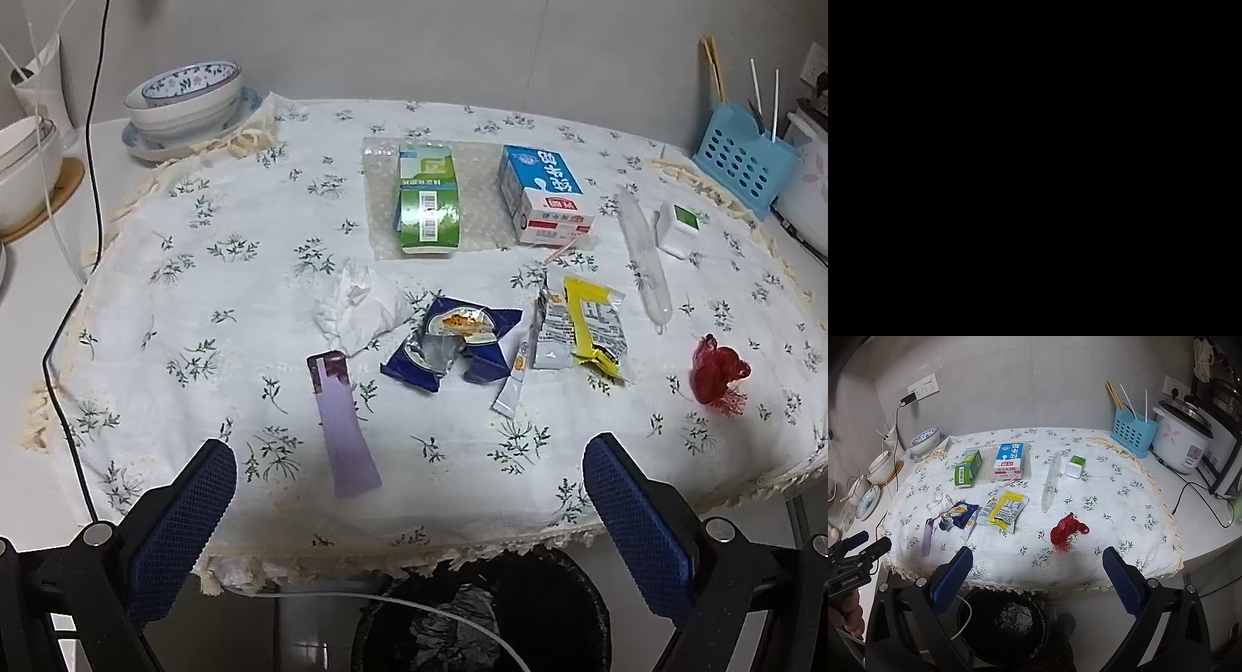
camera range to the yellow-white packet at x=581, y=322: 315 mm
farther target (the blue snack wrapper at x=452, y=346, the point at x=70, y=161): the point at x=70, y=161
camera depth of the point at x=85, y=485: 213 mm
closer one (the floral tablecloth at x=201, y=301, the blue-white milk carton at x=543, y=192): the floral tablecloth
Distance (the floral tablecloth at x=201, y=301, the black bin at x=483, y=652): 634 mm
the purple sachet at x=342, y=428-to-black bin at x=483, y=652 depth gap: 270 mm
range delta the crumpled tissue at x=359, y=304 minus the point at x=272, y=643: -390 mm
